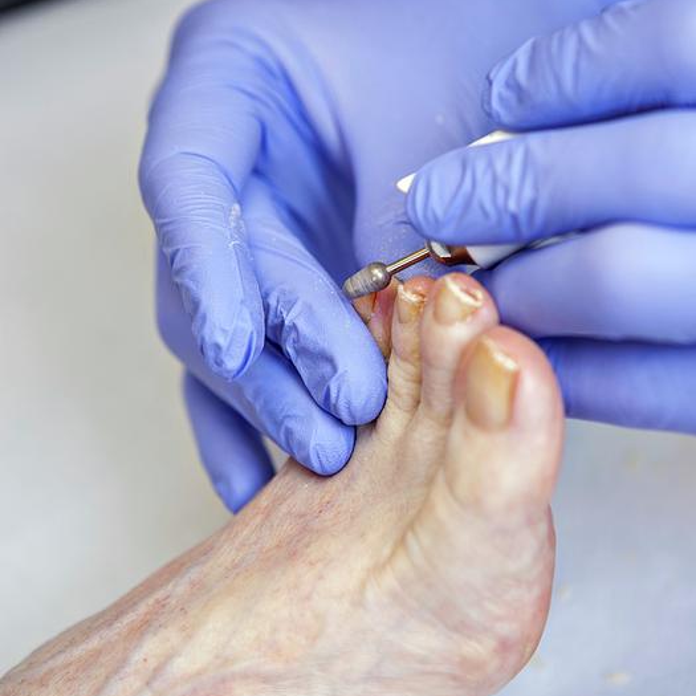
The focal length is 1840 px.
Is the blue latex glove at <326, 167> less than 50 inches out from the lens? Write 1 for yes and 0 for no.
1
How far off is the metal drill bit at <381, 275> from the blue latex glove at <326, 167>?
About 3.8 inches.
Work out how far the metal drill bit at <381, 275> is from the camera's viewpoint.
About 17.0 inches.
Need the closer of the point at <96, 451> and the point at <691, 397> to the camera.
The point at <691, 397>.
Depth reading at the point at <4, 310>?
About 23.4 inches.
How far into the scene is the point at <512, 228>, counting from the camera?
About 16.4 inches.
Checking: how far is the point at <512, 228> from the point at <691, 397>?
About 2.2 inches.
